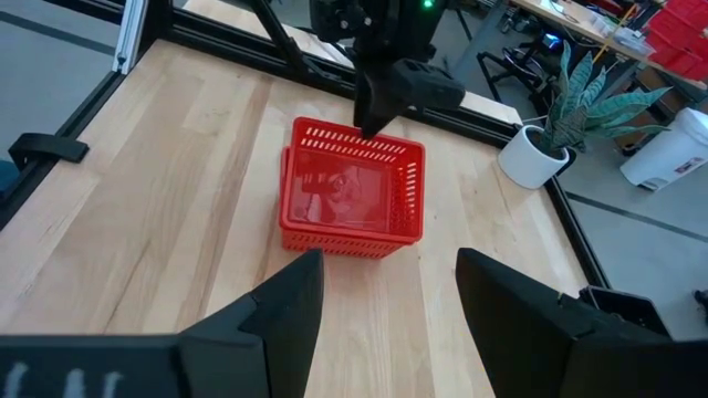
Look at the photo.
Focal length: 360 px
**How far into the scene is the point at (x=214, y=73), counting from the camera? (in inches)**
approximately 21.4 in

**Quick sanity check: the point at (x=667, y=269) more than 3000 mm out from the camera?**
no

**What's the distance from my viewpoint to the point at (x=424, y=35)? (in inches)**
approximately 12.0 in

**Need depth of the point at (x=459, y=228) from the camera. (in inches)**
approximately 20.4 in

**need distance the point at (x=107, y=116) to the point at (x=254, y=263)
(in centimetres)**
approximately 25.8 cm

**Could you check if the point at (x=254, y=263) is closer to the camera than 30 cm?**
no

